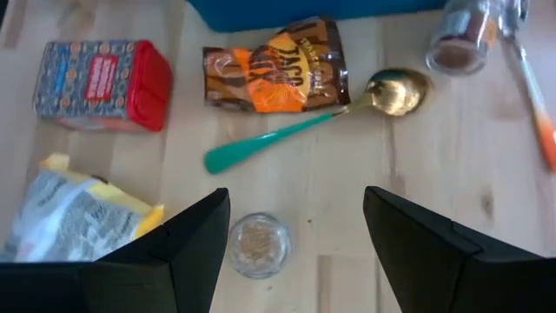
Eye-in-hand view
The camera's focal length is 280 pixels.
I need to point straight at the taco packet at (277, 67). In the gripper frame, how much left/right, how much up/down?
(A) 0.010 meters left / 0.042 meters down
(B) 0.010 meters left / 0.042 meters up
(B)
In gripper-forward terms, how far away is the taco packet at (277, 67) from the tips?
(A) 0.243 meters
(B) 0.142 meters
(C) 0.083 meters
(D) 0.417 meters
(B)
